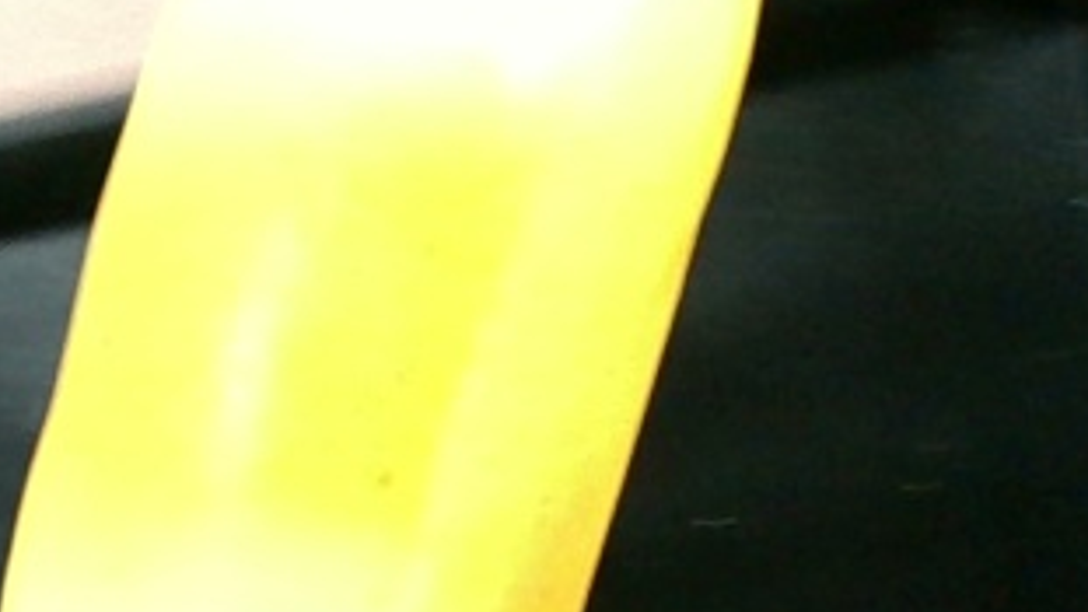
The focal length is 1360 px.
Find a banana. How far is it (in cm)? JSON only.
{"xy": [442, 92], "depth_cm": 7.4}
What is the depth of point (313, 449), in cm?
7.5
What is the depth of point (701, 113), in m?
0.079
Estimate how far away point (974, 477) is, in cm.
30.9
